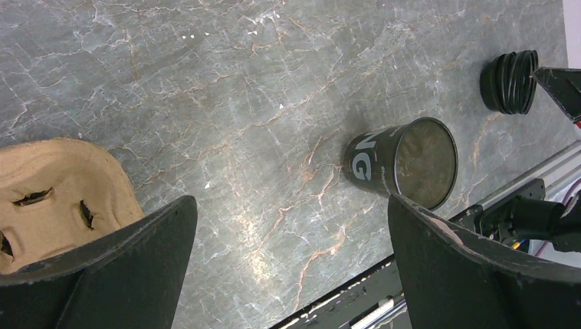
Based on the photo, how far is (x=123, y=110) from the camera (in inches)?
10.48

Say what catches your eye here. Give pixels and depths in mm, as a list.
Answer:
- cardboard cup carrier (41, 197): 212 mm

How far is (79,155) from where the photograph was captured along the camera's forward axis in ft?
0.613

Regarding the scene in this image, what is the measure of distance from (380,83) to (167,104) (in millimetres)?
246

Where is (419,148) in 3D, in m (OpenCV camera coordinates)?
(0.118, -0.015, 0.301)

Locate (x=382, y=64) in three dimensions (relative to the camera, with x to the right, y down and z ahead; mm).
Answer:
(111, -121, 396)

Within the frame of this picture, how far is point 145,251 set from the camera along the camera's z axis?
0.320 ft

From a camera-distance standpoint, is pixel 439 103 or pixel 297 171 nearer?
pixel 297 171

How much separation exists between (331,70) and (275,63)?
0.223 feet

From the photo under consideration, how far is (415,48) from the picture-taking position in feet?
1.384

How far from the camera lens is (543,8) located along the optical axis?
1.881 feet

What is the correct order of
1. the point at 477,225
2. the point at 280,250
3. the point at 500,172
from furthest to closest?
the point at 500,172 → the point at 477,225 → the point at 280,250

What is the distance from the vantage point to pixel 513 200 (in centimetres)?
52.9

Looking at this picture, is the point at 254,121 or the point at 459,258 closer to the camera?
the point at 459,258

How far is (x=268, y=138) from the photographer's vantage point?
0.328 metres

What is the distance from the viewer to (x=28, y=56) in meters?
0.235

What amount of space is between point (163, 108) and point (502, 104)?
473 mm

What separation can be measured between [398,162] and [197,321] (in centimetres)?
23.1
